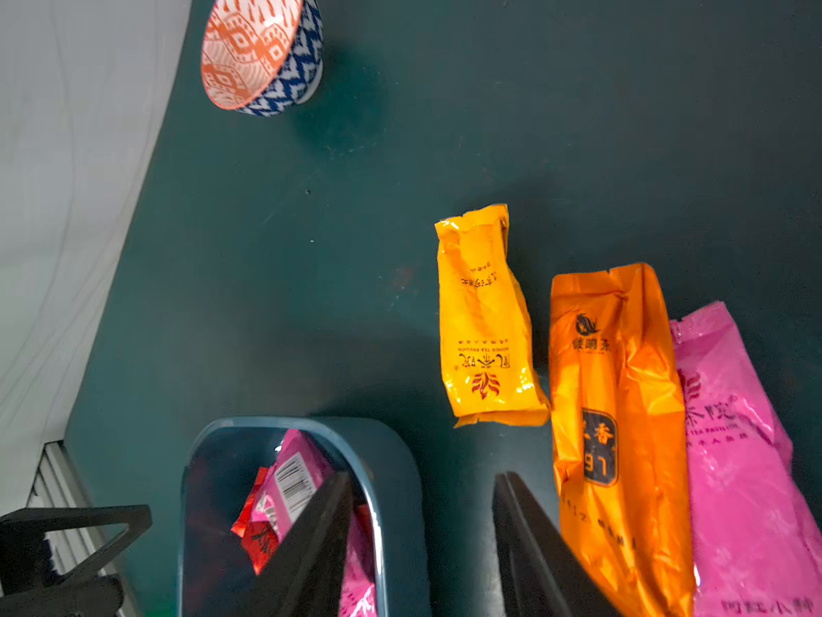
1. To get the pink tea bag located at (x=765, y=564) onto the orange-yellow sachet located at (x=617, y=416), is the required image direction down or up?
up
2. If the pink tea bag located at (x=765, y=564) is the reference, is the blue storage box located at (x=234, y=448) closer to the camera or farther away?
farther
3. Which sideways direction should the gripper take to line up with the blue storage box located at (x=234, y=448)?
left
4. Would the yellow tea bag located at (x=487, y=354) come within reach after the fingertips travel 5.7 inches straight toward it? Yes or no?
yes
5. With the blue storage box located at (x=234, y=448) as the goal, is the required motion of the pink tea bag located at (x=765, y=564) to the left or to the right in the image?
left
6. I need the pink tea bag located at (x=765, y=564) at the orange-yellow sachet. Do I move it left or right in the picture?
left
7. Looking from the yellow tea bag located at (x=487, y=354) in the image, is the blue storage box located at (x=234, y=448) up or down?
down
